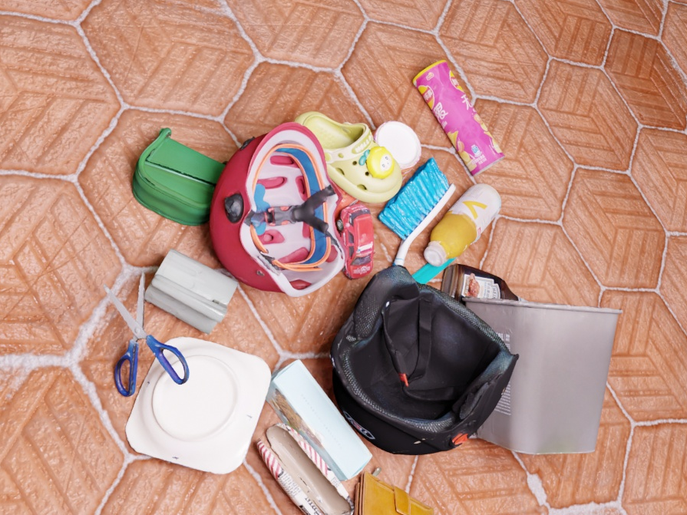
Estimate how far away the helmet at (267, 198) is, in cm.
99.9
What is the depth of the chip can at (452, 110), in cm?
128.6
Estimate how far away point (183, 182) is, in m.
0.995
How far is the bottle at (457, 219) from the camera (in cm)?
120.2
